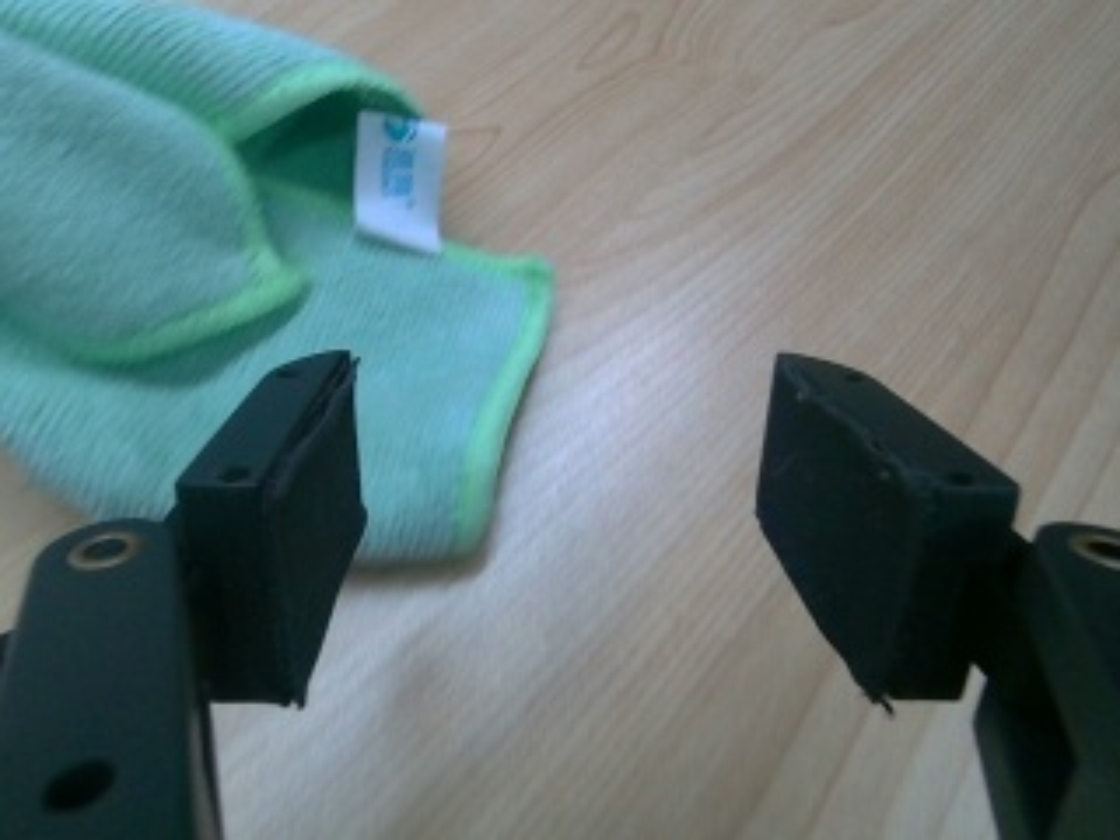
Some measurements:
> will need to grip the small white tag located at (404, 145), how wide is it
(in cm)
2.2 centimeters
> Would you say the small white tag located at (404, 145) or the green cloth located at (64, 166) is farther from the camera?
the small white tag
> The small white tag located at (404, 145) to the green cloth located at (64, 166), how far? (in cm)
7.6 centimeters
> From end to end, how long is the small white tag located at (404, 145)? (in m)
0.031 meters
